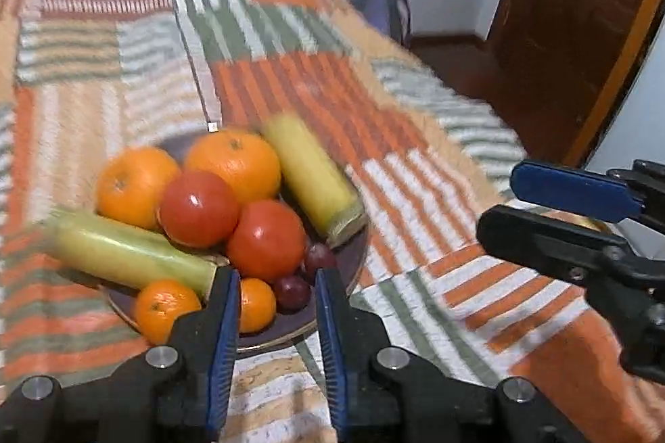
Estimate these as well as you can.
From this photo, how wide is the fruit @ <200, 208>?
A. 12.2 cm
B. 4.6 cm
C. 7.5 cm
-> B
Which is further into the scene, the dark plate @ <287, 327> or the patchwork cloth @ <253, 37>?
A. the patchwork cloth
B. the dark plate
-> A
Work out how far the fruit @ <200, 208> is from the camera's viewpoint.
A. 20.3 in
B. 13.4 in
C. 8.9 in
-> C
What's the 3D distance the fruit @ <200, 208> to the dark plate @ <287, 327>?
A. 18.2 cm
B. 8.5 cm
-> B
